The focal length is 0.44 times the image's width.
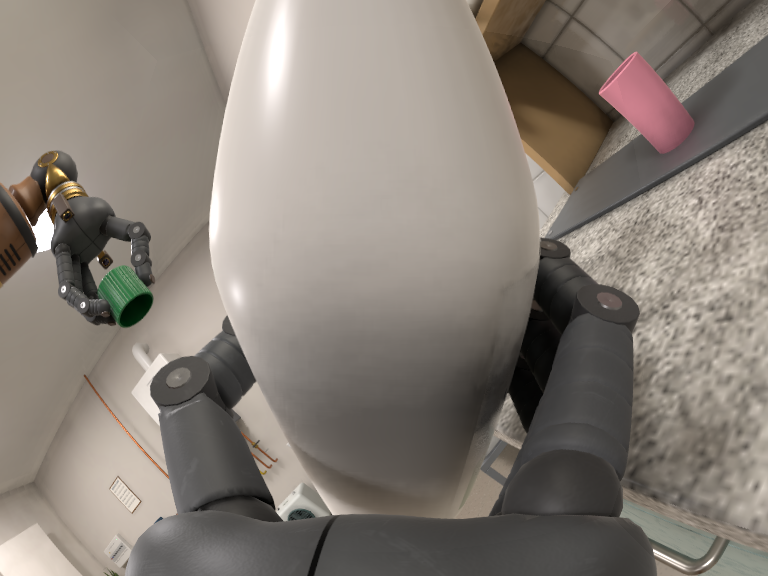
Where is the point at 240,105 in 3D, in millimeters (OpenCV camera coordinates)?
(-24, -31, 47)

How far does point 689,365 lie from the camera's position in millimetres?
89

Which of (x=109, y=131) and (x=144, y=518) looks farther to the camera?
(x=144, y=518)

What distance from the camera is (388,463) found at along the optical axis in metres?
0.078

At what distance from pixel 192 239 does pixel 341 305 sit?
295.5cm

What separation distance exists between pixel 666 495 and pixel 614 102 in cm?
27.6

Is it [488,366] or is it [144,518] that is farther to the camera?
[144,518]

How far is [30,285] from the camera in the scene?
1.141 metres

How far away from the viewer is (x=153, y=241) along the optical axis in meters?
2.051

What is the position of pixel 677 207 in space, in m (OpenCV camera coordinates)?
(0.192, -0.053, 0.156)

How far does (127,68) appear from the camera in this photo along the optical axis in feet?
3.168

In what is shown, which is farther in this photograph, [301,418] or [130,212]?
[130,212]

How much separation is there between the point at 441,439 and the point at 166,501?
3289 mm

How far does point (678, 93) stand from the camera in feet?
0.784

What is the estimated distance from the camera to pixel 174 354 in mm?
2228

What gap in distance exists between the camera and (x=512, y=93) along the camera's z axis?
0.422m

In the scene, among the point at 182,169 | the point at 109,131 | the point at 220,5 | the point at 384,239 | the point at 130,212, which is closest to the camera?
the point at 384,239

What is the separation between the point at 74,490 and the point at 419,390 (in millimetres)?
4102

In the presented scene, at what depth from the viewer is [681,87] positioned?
23.7 cm

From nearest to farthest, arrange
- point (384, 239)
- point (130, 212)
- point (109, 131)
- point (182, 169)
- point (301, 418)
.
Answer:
1. point (384, 239)
2. point (301, 418)
3. point (109, 131)
4. point (130, 212)
5. point (182, 169)

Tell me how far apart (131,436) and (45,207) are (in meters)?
2.795

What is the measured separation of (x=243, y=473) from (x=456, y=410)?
4.9cm

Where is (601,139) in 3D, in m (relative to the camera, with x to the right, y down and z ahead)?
(0.358, -0.245, 0.435)
